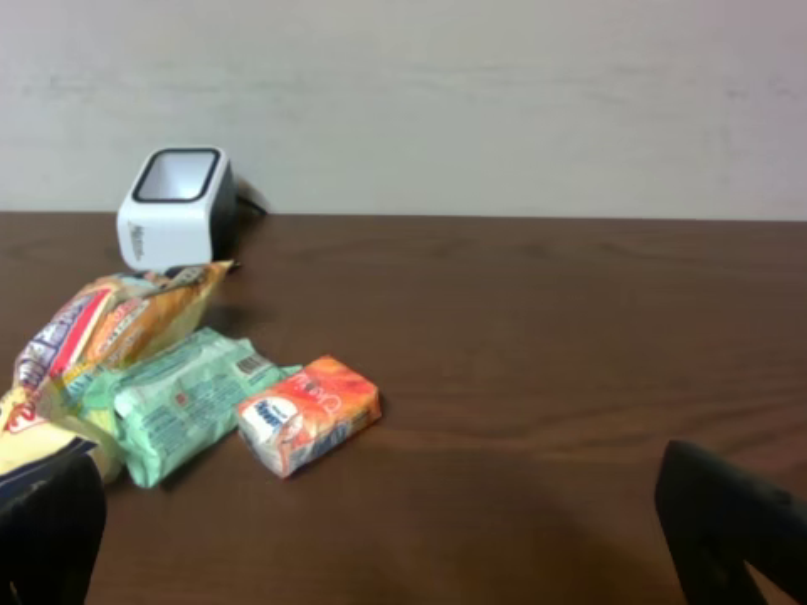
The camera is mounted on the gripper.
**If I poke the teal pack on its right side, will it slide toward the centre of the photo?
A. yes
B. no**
B. no

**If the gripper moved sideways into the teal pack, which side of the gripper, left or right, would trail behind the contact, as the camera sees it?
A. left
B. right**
B. right

